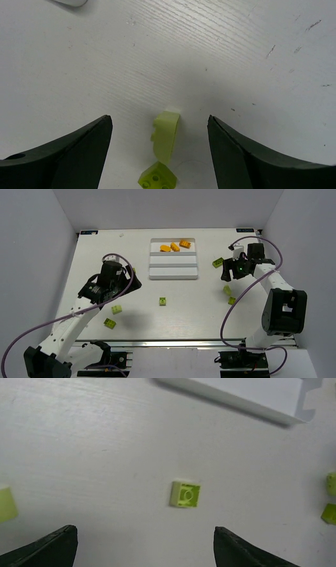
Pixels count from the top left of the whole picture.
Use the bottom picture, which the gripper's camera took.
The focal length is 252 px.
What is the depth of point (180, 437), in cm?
33.8
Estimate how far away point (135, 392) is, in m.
0.303
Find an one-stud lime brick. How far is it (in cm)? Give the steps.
Position in the image: (185, 493)
Edges: (170, 493), (198, 497)
Span in the image = sqrt((198 - 170)**2 + (497 - 493)**2) = 28 px
True span ~ 3.8 cm
Depth = focal length * true span / span in the image = 252 * 3.8 / 28 = 34.2 cm
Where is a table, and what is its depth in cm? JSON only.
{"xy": [81, 424], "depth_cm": 28.5}
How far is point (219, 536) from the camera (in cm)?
13.6
